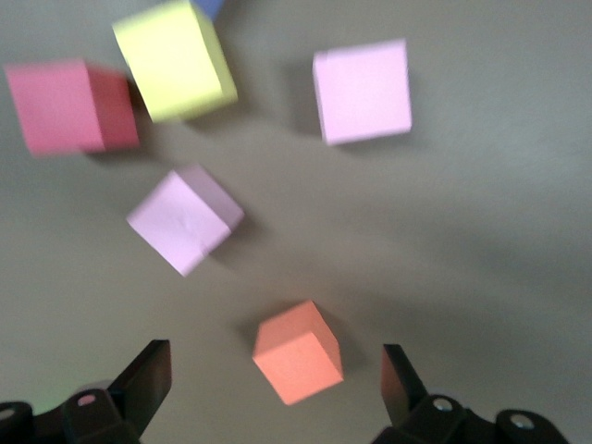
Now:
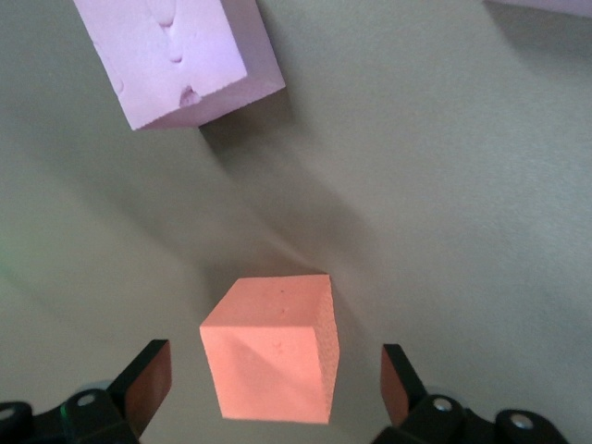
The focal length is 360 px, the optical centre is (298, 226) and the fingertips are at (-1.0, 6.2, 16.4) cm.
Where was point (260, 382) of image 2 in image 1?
[296, 374]
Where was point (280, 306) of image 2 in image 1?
[290, 328]
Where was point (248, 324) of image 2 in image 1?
[277, 345]
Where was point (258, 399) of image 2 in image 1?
[300, 383]
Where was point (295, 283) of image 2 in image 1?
[293, 313]
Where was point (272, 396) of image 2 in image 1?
[306, 378]
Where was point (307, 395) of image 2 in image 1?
[324, 368]
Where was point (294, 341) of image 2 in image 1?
[305, 344]
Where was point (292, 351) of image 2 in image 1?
[306, 349]
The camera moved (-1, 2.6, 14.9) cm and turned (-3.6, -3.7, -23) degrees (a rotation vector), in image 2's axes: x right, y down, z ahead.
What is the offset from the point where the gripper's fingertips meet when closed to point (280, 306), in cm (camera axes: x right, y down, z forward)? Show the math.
Same point in image 1: (290, 328)
Lens distortion: small
Without the rotation = (290, 328) rotated by (3.6, 3.7, 23) degrees = (278, 298)
Shift in y = 298 - 306 = -8 px, too small to triangulate
Depth by eye ≈ 19.0 cm
Right of the camera = (x - centre x) × depth / focal length = (280 - 298) × 19.0 / 360 = -0.9 cm
Down from the camera = (y - centre y) × depth / focal length = (306 - 226) × 19.0 / 360 = 4.2 cm
From the fingertips = (right, down, depth) - fingertips = (-0.9, 4.2, 19.0) - (-1.0, 6.2, 16.4) = (0.1, -2.0, 2.6) cm
Would the fingertips close on that exact spot? no
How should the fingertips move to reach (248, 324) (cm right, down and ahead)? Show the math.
Same point in image 1: (277, 345)
Lens distortion: small
Without the rotation = (277, 345) rotated by (3.6, 3.7, 23) degrees = (260, 308)
Shift in y = 308 - 324 = -16 px
Pixels from centre = 308 - 226 = 82 px
Depth = (focal length × move down - pixels from centre × move ahead) / shift = (360 × 2.6 - 82 × 14.9) / (-16) = (936 - 1221.8) / (-16) = -285.8 / (-16) = 17.9 cm
Right of the camera = (x - centre x) × depth / focal length = (248 - 298) × 17.9 / 360 = -2.5 cm
Down from the camera = (y - centre y) × depth / focal length = (324 - 226) × 17.9 / 360 = 4.9 cm
From the fingertips = (right, down, depth) - fingertips = (-2.5, 4.9, 17.9) - (-1.0, 6.2, 16.4) = (-1.5, -1.3, 1.5) cm
Would the fingertips close on that exact spot? maybe
